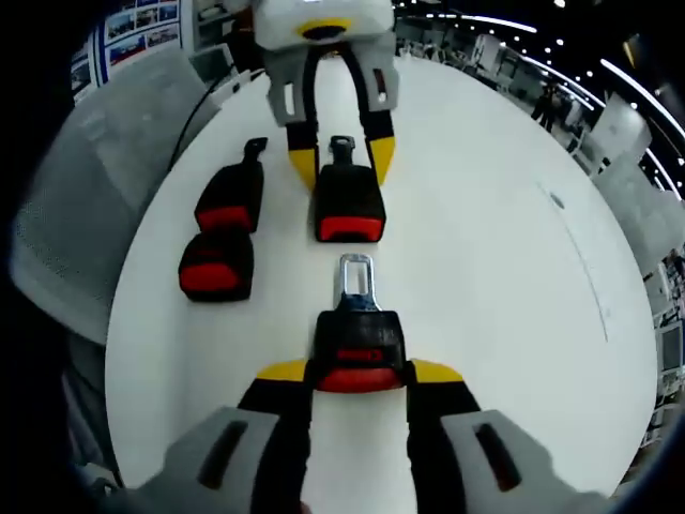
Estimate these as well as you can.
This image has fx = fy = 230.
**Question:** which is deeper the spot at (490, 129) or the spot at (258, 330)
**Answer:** spot at (490, 129)

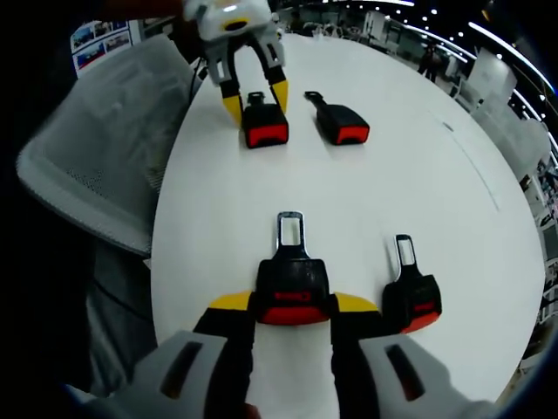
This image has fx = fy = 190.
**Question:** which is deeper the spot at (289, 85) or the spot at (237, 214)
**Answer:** spot at (289, 85)

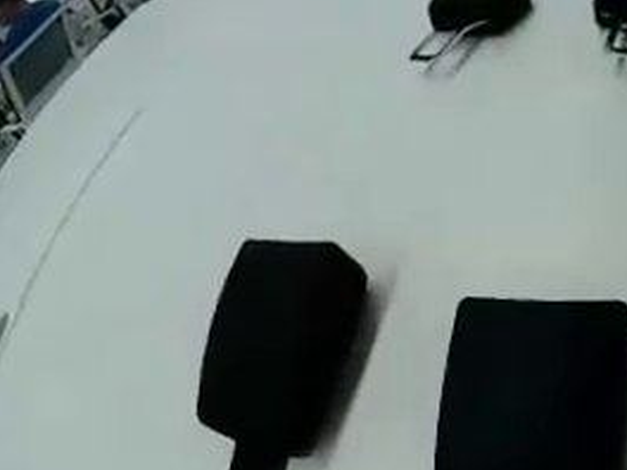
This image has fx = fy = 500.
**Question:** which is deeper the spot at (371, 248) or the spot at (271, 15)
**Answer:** spot at (271, 15)

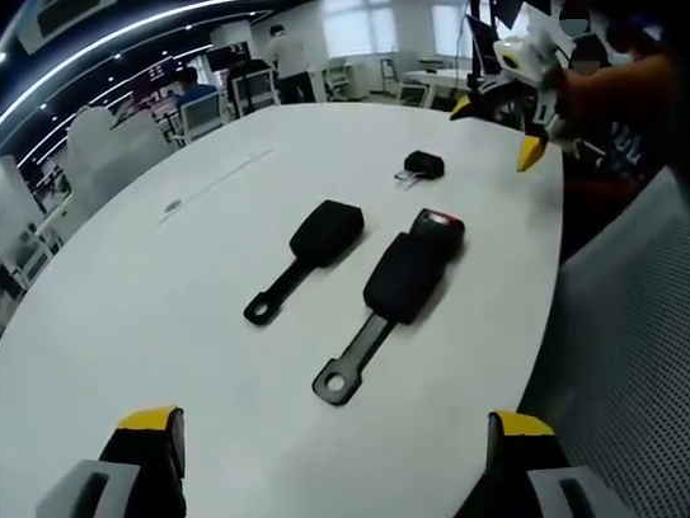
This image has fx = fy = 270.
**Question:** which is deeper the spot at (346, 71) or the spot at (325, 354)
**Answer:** spot at (346, 71)

